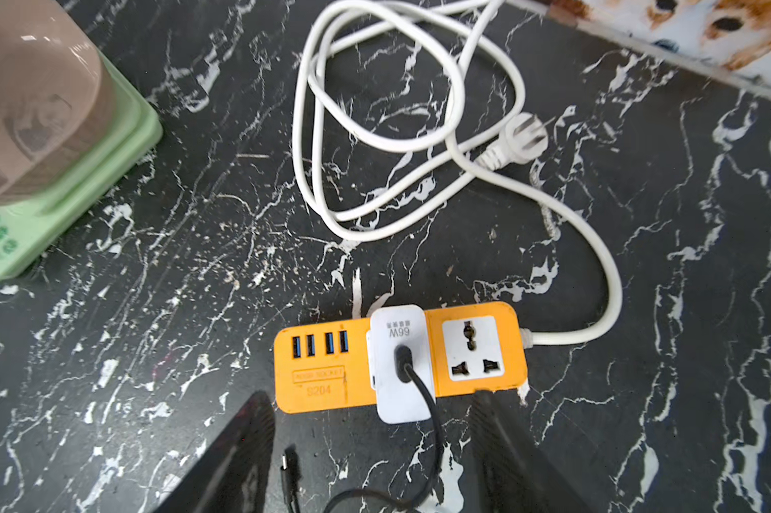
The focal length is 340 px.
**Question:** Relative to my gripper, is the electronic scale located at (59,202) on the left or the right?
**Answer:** Left, that's it.

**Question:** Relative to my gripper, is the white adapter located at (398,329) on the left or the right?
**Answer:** Right, that's it.

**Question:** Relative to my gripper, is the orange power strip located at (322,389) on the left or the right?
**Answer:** Left, that's it.

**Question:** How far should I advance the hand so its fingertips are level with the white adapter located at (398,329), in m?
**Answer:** 0.066 m or so.

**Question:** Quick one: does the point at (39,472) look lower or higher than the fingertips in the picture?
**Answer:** In the picture, the point at (39,472) appears lower than the fingertips.

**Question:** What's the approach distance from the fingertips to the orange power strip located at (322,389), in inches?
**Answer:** Estimated 3.3 in.

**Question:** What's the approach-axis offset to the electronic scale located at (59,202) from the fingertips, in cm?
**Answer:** 17.9 cm in the pointing direction.

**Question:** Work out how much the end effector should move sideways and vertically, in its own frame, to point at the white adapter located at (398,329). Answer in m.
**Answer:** Move the gripper 0.012 m right and 0.035 m down.

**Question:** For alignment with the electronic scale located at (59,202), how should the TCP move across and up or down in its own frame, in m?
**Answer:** Shift 0.249 m left and 0.023 m down.

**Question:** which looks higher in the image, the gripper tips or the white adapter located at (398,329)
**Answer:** In the image, the white adapter located at (398,329) appears higher than the gripper tips.

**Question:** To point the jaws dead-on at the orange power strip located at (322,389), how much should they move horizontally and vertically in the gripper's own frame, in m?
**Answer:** Shift 0.033 m left and 0.101 m down.

